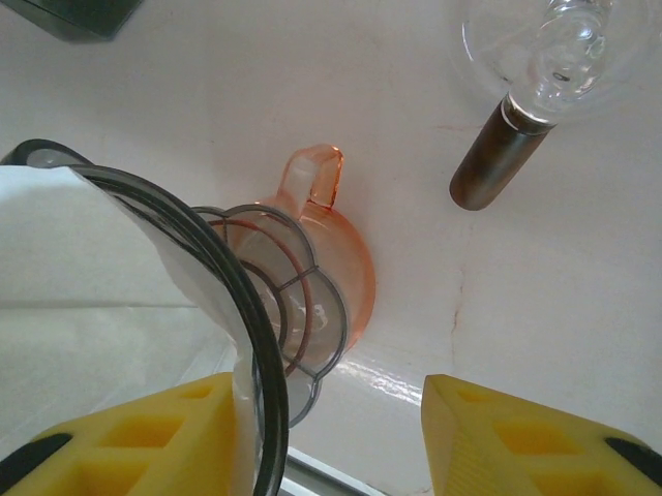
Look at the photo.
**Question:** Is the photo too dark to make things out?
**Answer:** No, it's bright enough.

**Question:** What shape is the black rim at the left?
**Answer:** The visible part of the black rim is curved, like part of a circle.

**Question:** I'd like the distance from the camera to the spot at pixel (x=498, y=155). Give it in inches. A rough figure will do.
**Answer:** 6 inches.

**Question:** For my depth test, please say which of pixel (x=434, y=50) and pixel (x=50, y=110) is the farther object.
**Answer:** Pixel (x=50, y=110).

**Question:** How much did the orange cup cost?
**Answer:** I can't tell the cup's price from the photo.

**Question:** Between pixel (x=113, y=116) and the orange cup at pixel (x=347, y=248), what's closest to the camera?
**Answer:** The orange cup at pixel (x=347, y=248).

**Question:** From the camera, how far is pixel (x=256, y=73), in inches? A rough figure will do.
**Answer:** 10 inches.

